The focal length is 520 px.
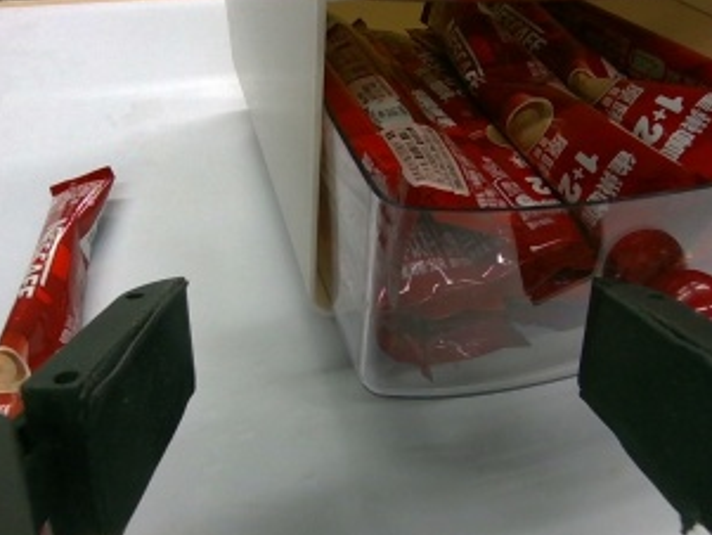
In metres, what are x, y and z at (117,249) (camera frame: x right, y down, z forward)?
(-0.088, -0.006, 0.186)

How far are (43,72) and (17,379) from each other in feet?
0.725

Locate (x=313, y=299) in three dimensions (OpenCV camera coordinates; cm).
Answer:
(-1.2, 0.9, 14.2)

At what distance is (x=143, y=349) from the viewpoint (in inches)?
3.04

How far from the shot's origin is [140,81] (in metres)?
0.273

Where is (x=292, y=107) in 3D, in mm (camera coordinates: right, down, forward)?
(-14, -34, 109)

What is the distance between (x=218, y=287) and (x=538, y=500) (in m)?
0.116

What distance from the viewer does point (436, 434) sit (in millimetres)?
143

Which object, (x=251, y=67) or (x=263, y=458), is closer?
(x=263, y=458)

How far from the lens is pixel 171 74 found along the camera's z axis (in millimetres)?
280

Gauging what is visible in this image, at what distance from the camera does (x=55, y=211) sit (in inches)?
7.12

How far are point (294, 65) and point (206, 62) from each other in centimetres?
22.2

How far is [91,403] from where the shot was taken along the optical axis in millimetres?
63

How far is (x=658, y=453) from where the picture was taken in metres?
0.078

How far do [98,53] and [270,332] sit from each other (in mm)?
233

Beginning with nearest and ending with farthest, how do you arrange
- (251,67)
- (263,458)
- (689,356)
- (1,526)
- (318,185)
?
1. (1,526)
2. (689,356)
3. (318,185)
4. (263,458)
5. (251,67)

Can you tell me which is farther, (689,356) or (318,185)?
(318,185)

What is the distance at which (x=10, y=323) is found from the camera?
0.136m

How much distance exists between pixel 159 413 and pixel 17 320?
0.082 m

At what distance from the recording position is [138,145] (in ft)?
0.763

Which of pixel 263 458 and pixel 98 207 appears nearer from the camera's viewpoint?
pixel 263 458

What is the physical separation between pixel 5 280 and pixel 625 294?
0.612ft

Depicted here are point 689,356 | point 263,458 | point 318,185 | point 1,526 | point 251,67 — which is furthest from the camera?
point 251,67
